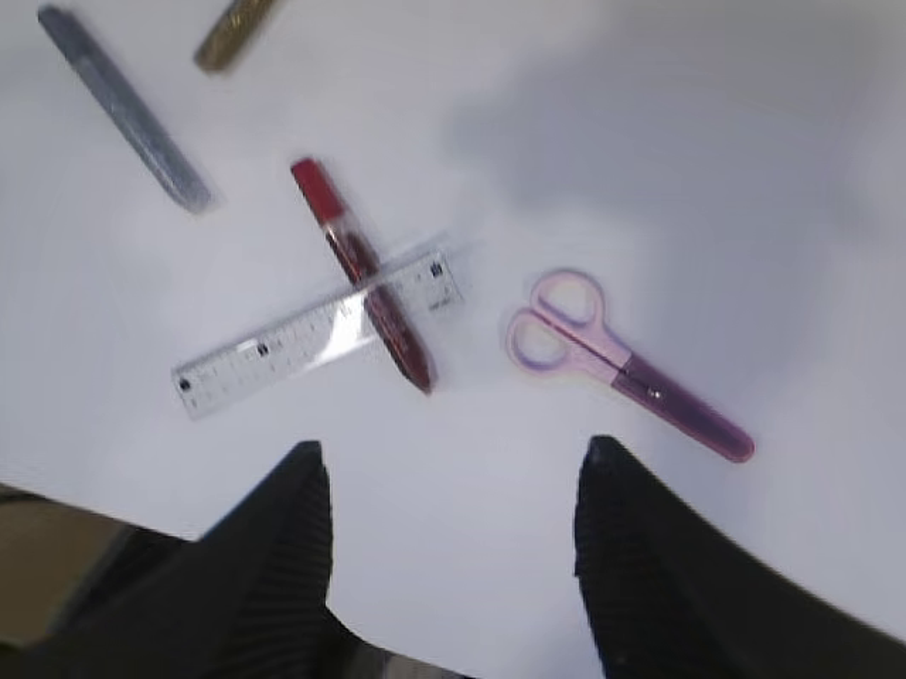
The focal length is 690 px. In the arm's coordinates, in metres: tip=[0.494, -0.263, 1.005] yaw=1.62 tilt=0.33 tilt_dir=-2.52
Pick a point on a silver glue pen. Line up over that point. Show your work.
Silver glue pen: at (87, 57)
Spot straight below the gripper: (523, 300)
Error right in the image ≈ -0.219 m
Error up in the image ≈ 0.118 m
Image right, in the arm's axes = (cos(yaw), sin(yaw)) = (cos(1.62), sin(1.62)) = (-0.049, 0.999)
Image up, in the arm's axes = (-sin(yaw), cos(yaw)) = (-0.999, -0.049)
Move = error right × image right + error up × image up = -0.219 × (-0.049, 0.999) + 0.118 × (-0.999, -0.049) = (-0.107, -0.225) m
Goal = tip + move = (0.494, -0.263) + (-0.107, -0.225) = (0.387, -0.488) m
Length of the move = √((-0.107)² + (-0.225)²) = 0.249 m
Lined up before the move (within 0.02 m)? 0.249 ≥ 0.02, so no
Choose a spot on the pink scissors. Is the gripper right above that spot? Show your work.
Pink scissors: at (589, 350)
Spot straight below the gripper: (523, 300)
Error right in the image ≈ 0.031 m
Error up in the image ≈ -0.022 m
Image right, in the arm's axes = (cos(yaw), sin(yaw)) = (cos(1.62), sin(1.62)) = (-0.049, 0.999)
Image up, in the arm's axes = (-sin(yaw), cos(yaw)) = (-0.999, -0.049)
Move = error right × image right + error up × image up = 0.031 × (-0.049, 0.999) + (-0.022) × (-0.999, -0.049) = (0.020, 0.032) m
Goal = tip + move = (0.494, -0.263) + (0.020, 0.032) = (0.514, -0.231) m
Length of the move = √(0.020² + 0.032²) = 0.038 m
Lined up (within 0.02 m)? 0.038 ≥ 0.02, so no
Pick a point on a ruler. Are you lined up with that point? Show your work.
Ruler: at (322, 333)
Spot straight below the gripper: (523, 300)
Error right in the image ≈ -0.098 m
Error up in the image ≈ -0.017 m
Image right, in the arm's axes = (cos(yaw), sin(yaw)) = (cos(1.62), sin(1.62)) = (-0.049, 0.999)
Image up, in the arm's axes = (-sin(yaw), cos(yaw)) = (-0.999, -0.049)
Move = error right × image right + error up × image up = -0.098 × (-0.049, 0.999) + (-0.017) × (-0.999, -0.049) = (0.022, -0.097) m
Goal = tip + move = (0.494, -0.263) + (0.022, -0.097) = (0.516, -0.360) m
Length of the move = √(0.022² + (-0.097)²) = 0.099 m
Lined up (within 0.02 m)? 0.099 ≥ 0.02, so no
